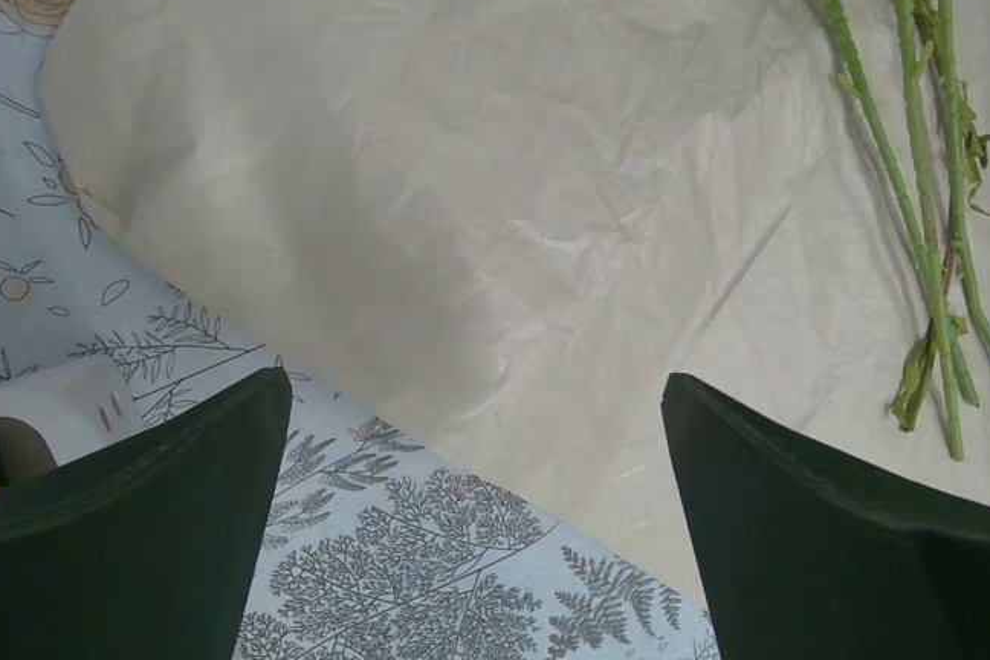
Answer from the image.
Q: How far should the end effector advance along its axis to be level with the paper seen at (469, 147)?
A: 10.6 cm
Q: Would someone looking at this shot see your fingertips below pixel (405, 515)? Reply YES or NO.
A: NO
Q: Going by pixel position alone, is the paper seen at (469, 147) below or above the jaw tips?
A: above
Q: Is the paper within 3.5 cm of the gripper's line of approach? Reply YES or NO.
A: YES
